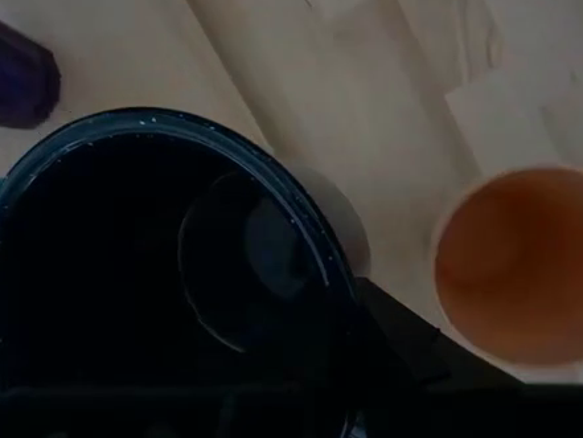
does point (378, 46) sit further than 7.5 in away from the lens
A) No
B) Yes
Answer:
B
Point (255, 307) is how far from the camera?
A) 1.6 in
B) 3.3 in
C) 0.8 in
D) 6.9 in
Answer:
D
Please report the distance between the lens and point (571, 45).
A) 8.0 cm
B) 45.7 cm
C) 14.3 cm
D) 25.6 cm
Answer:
D
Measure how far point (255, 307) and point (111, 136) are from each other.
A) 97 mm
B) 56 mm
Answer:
A
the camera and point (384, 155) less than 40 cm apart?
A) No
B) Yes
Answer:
B
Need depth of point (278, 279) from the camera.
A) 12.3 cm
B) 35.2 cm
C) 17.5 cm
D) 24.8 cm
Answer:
C
